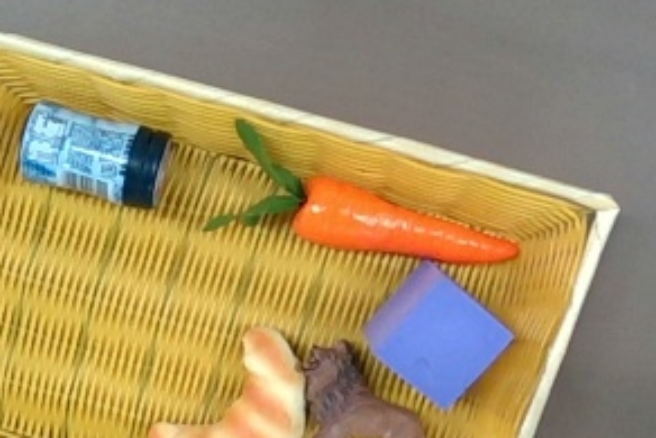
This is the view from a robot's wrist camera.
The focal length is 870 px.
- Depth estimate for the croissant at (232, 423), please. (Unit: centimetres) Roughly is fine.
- 55 centimetres
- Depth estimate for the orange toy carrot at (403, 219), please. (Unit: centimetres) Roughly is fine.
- 53 centimetres
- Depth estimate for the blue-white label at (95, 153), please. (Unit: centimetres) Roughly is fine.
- 49 centimetres
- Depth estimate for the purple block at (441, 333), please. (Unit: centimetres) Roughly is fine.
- 51 centimetres
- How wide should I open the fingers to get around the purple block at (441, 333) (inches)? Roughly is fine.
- 3 inches
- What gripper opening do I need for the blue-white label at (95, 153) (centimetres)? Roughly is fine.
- 4 centimetres
